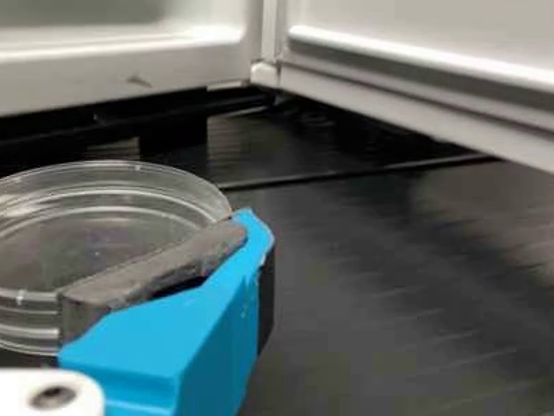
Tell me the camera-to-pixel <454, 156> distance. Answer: Approximately 18.2 inches.
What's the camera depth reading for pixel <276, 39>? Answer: Approximately 18.1 inches.
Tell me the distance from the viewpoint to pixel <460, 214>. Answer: Approximately 14.1 inches.
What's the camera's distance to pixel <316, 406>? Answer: Approximately 8.0 inches.
